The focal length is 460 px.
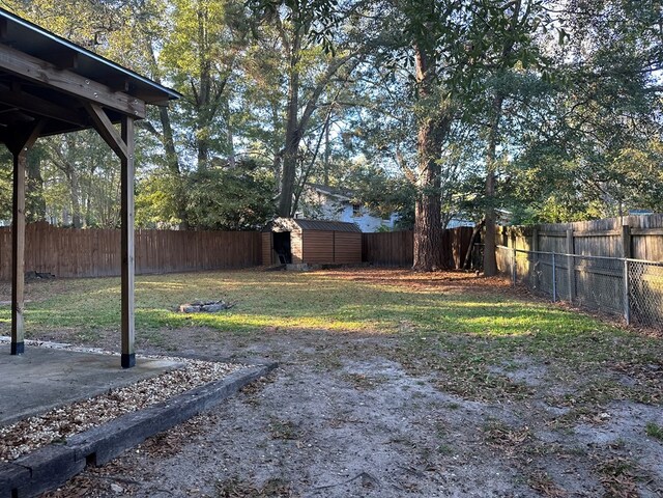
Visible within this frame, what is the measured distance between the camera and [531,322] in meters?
7.25

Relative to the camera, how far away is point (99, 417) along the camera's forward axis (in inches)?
126

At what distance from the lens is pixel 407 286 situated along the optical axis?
43.1 feet

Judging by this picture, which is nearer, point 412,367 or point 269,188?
point 412,367

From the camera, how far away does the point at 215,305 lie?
904 cm

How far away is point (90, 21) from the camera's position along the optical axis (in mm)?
14719

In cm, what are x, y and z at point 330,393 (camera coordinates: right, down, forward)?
(0, 131, 418)

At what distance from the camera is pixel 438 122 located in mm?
13602

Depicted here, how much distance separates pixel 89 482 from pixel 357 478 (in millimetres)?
1513

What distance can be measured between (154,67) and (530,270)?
18.0 m

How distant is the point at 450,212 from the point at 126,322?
19.1 meters

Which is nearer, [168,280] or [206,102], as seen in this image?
[168,280]

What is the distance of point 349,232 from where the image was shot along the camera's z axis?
2358 cm

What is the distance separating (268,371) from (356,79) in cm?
1431

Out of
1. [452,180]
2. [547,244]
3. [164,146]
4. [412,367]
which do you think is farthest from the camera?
[164,146]

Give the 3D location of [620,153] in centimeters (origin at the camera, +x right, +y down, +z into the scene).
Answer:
(680, -226, 1091)

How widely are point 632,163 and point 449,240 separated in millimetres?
7840

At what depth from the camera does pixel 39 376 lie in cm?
412

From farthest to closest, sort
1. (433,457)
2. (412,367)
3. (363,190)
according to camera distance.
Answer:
(363,190), (412,367), (433,457)

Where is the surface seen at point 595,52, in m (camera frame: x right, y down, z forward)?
(5.88, -4.38, 10.31)

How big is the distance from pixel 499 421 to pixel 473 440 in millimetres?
430

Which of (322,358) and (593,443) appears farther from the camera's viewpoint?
(322,358)

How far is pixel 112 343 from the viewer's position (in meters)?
5.98
